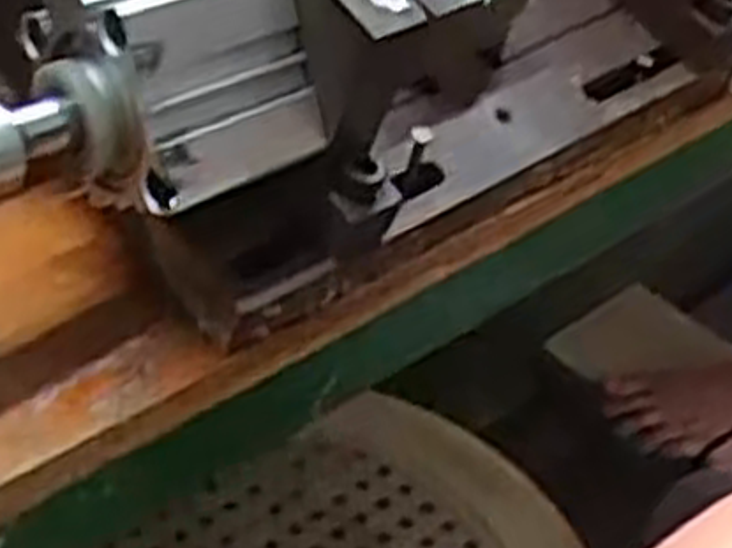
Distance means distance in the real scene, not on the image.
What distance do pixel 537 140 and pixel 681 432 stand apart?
77.7 centimetres

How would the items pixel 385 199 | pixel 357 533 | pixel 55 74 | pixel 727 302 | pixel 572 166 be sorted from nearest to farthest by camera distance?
pixel 55 74 < pixel 385 199 < pixel 572 166 < pixel 357 533 < pixel 727 302

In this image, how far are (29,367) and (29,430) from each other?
2.5 cm

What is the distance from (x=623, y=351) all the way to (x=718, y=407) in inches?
3.62

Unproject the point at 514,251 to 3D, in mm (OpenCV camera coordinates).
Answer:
(50, -8, 454)

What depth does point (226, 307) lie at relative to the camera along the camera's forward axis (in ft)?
1.197

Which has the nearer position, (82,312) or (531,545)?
(82,312)

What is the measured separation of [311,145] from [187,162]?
0.039m

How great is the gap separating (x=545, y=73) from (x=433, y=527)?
1.138 ft

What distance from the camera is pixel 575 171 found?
450 millimetres

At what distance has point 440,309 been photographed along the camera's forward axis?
0.438m

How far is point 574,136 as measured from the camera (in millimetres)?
435

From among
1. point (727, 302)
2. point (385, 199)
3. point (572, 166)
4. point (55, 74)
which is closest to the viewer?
point (55, 74)

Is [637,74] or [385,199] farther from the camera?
[637,74]

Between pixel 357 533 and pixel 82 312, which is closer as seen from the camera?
pixel 82 312

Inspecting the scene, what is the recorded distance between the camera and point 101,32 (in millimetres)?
316

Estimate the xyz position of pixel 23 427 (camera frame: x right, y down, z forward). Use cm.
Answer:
(-8.5, 3.8, 33.3)

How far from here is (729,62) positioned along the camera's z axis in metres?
0.490

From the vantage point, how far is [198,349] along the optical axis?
0.362m

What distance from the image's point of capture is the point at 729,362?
1.185m

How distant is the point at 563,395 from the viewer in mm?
1372

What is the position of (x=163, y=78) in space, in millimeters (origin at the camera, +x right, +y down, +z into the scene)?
(-49, -47, 318)

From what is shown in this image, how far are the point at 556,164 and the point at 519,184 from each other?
1.9cm
